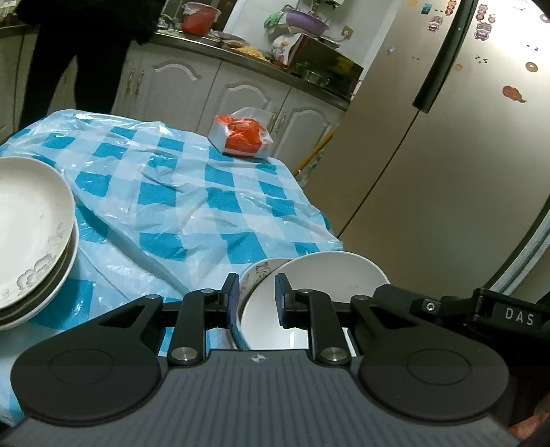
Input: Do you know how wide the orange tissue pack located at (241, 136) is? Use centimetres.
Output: 12.7 cm.
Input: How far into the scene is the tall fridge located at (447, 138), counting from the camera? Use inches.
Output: 19.6 in.
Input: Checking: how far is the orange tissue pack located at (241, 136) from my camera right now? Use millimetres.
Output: 469 mm.
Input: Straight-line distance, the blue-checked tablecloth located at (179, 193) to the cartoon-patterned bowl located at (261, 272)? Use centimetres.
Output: 19.1 cm.
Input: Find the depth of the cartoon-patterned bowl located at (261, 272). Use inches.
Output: 6.8 in.
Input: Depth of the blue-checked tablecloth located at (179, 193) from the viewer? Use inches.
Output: 12.4 in.
